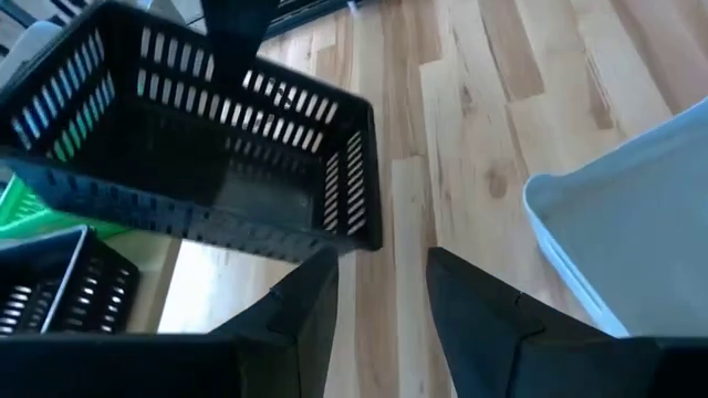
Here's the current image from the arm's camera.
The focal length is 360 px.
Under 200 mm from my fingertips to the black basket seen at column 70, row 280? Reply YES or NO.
NO
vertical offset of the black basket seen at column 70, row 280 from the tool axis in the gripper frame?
down 73 mm
